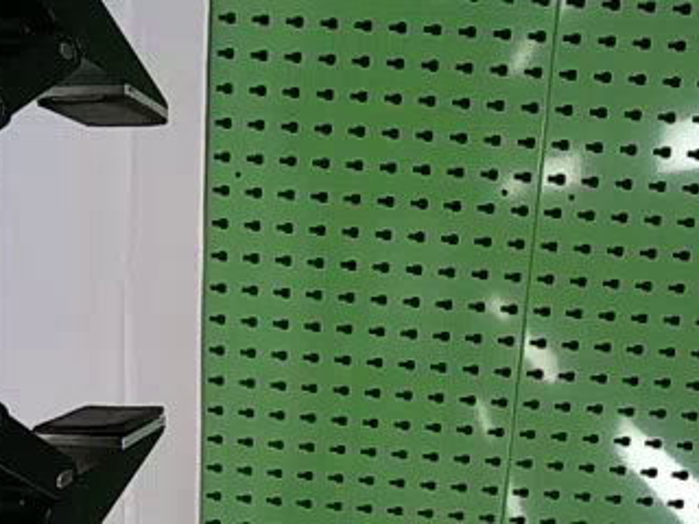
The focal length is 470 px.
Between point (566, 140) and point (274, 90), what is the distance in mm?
433

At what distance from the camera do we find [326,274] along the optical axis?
721mm

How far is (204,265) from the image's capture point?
73.7cm

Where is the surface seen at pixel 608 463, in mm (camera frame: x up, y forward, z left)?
(-318, 707, -406)

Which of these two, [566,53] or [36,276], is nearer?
[36,276]

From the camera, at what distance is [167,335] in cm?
64.9

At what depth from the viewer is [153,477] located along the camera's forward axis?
693 millimetres

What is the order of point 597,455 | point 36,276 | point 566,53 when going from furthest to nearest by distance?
point 597,455 → point 566,53 → point 36,276

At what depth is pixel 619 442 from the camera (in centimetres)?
70.7

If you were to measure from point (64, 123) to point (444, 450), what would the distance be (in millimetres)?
655

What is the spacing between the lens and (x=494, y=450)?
724 millimetres

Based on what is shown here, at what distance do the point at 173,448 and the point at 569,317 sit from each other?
62.6 cm

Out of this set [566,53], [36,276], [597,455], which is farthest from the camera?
[597,455]

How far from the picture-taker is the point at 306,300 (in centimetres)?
72.9

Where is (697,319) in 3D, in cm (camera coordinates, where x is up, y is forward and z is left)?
(-8.7, 67.2, -52.6)

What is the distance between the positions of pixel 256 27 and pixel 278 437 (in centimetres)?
62.4

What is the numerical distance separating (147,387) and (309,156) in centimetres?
38.3

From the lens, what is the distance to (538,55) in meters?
0.656

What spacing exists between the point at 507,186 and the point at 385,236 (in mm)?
195

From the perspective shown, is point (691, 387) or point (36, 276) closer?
point (36, 276)

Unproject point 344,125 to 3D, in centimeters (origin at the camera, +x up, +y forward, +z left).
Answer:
(20.0, 69.4, 0.7)

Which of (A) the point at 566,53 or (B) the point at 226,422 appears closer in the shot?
(A) the point at 566,53

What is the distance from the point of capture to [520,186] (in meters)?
0.679
